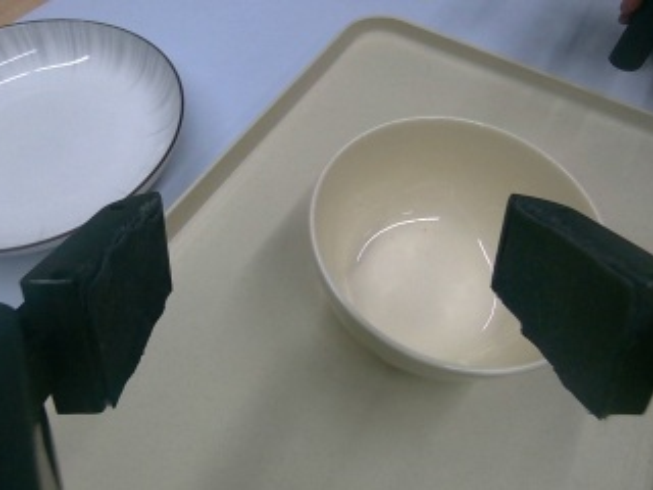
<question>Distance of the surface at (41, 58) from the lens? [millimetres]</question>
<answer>About 286 mm.</answer>
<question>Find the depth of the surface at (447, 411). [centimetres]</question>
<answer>Somewhere near 20.6 cm.</answer>
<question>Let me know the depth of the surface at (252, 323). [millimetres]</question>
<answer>Roughly 220 mm.</answer>
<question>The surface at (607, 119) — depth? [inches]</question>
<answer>Depth: 12.2 in.</answer>
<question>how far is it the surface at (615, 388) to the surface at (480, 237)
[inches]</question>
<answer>Close to 7.1 in.</answer>
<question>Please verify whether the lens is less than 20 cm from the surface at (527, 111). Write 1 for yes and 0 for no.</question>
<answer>0</answer>
